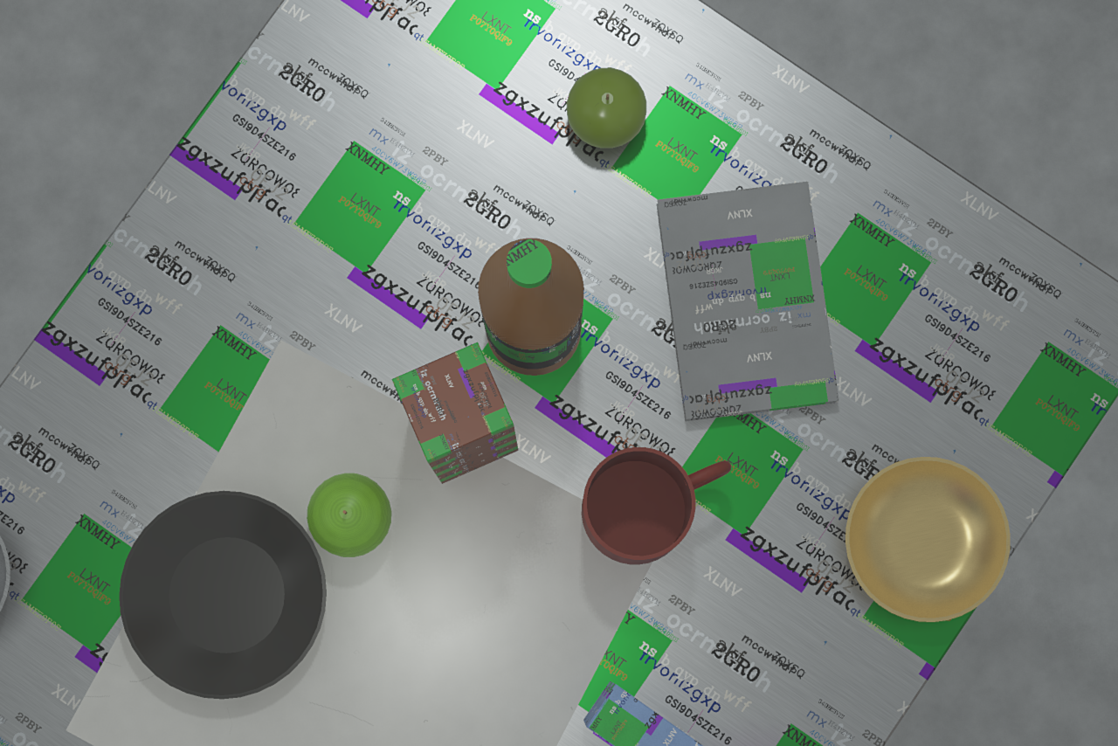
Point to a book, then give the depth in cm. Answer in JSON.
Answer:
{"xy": [747, 301], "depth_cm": 173.9}

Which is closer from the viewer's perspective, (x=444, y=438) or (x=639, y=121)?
(x=444, y=438)

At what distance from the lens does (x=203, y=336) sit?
175.1cm

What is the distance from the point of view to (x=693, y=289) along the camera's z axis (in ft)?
5.71

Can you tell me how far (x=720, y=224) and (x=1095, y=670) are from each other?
3.353ft

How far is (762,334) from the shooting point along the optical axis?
5.694ft

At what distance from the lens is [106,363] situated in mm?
1748

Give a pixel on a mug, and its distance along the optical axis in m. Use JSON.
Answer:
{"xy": [642, 503], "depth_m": 1.730}

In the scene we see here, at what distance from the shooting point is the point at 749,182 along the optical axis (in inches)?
69.60

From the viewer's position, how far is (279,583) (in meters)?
1.72

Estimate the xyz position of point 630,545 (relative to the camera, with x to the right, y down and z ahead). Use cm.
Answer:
(5.6, 13.6, 172.6)

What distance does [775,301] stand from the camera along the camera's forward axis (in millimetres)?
1739

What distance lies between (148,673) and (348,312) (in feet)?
1.06

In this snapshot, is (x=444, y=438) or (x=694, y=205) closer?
(x=444, y=438)

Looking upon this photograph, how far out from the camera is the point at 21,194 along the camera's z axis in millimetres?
2587

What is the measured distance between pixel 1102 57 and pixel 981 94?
0.15m

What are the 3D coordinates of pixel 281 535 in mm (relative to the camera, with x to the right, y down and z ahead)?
(-217, 127, 1716)

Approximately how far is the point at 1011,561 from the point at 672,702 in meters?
0.93
